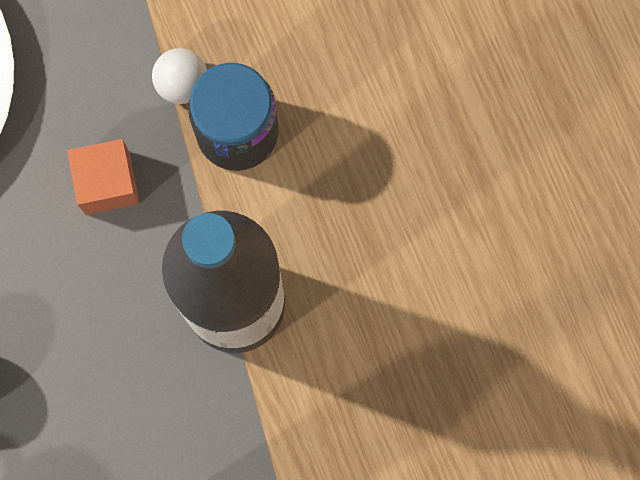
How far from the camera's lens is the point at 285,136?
1238 millimetres

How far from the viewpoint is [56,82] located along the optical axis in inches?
49.01

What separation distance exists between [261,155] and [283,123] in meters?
0.05

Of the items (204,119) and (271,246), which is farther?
(204,119)

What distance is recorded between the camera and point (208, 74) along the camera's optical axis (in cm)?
114.9

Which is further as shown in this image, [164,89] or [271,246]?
[164,89]

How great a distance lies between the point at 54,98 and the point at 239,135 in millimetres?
184

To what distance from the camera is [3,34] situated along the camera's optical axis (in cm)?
122.6

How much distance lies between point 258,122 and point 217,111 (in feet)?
0.10

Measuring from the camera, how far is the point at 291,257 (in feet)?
4.01

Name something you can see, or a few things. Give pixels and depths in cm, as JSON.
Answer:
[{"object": "jar", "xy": [234, 116], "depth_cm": 114.4}, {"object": "block", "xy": [103, 177], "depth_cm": 118.9}]

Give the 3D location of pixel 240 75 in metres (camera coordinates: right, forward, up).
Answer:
(-0.058, 1.149, 0.119)

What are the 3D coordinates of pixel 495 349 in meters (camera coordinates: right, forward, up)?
(0.134, 1.210, -0.084)

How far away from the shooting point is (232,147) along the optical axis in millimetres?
1158

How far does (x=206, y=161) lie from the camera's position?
123.5 centimetres

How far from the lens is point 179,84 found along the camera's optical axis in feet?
3.95

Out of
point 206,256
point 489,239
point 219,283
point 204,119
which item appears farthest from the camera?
point 489,239

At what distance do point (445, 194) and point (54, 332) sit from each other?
31.9 cm
